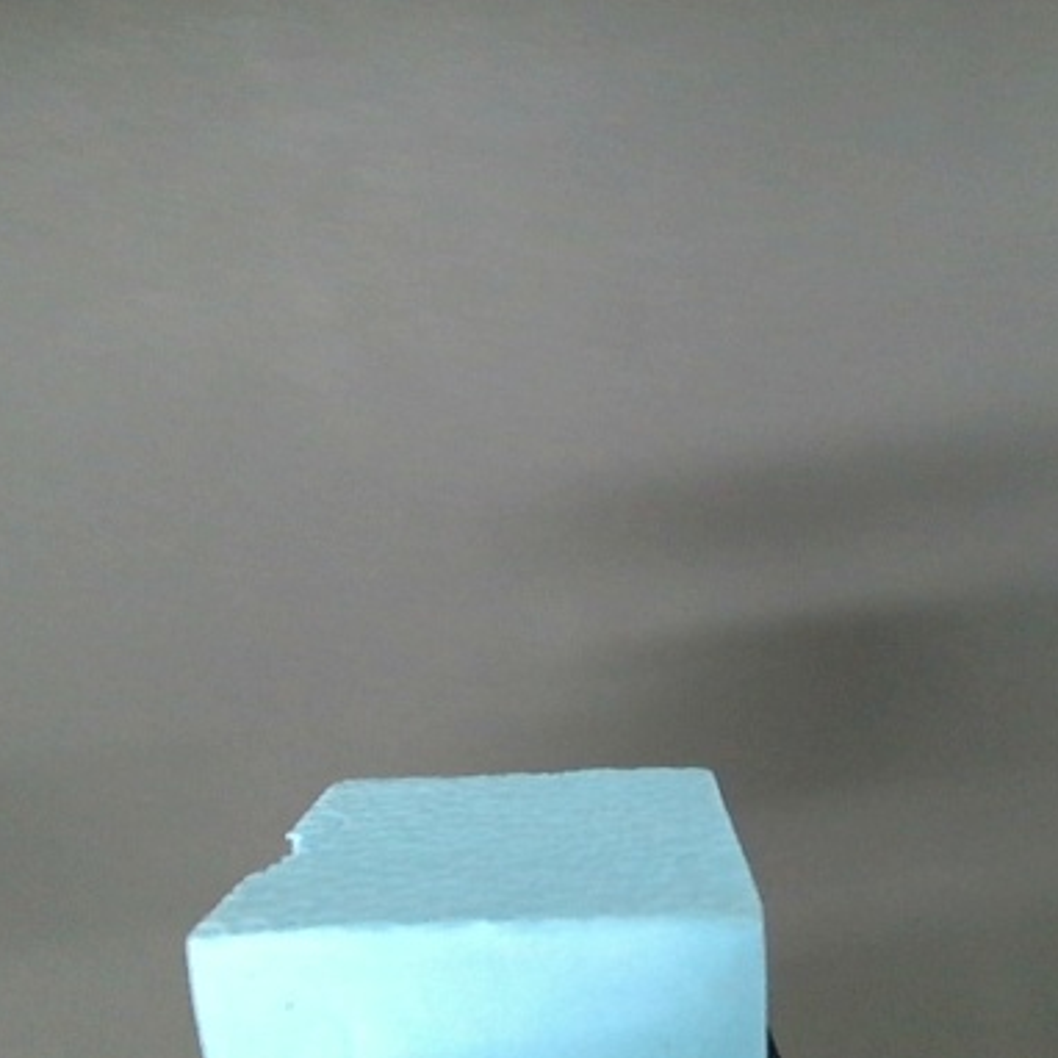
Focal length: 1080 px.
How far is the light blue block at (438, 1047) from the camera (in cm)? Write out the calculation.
Real size ≈ 5.6 cm
Edge pixels: (205, 1053), (762, 1040)
Apparent size = √((762 − 205)² + (1053 − 1040)²) = 557 px
Distance = focal length × real size ÷ apparent size = 1080 × 5.6 ÷ 557 = 10.9 cm
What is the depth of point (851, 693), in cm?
39.4
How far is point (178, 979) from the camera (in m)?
0.429
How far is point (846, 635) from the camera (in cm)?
38.7
